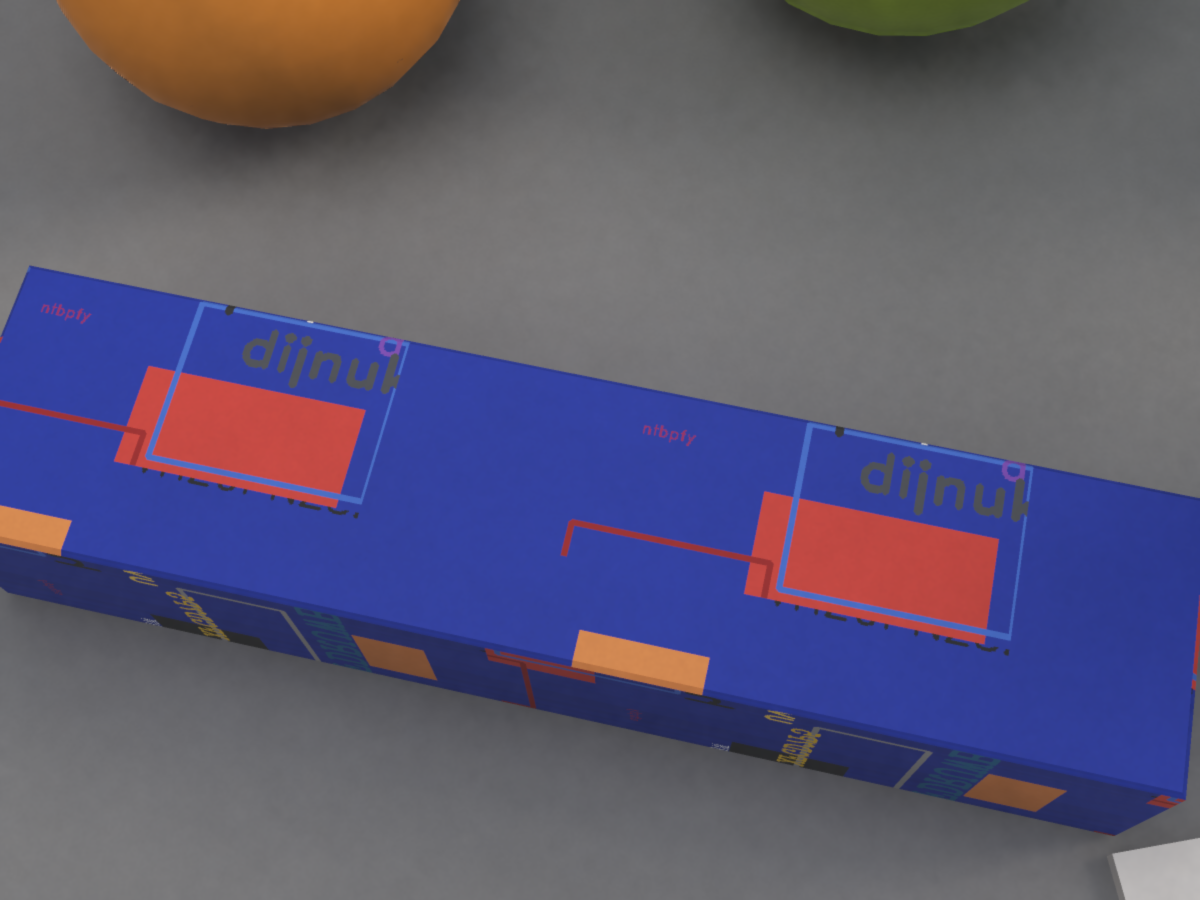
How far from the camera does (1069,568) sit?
234mm

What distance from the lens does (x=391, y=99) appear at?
31.0 centimetres

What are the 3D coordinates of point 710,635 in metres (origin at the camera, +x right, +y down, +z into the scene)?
(0.016, 0.027, 0.231)

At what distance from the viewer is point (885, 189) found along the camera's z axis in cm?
30.1

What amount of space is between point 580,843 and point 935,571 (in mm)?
73

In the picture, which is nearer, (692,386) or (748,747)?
(748,747)

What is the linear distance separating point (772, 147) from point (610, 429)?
88 millimetres

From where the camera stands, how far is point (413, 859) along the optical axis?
255mm

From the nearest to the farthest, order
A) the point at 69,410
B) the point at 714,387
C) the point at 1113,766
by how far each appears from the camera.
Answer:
the point at 1113,766, the point at 69,410, the point at 714,387

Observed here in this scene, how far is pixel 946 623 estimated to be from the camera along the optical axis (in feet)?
0.757

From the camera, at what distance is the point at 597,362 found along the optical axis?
28.8 centimetres

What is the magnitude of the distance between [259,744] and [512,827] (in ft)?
0.147

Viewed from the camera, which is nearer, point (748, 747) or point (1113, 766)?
point (1113, 766)

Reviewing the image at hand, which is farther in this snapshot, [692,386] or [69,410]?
[692,386]

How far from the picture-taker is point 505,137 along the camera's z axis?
0.306 m

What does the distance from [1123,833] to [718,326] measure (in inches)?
4.38

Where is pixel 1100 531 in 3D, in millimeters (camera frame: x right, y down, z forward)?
(75, 12, 236)

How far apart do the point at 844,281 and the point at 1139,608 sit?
0.089 m

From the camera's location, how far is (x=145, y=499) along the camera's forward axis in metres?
0.240

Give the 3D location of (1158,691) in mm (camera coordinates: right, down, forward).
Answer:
(80, 35, 227)

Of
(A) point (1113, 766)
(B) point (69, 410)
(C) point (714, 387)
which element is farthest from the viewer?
(C) point (714, 387)

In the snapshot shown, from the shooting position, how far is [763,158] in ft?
0.996

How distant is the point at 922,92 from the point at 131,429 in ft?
0.540
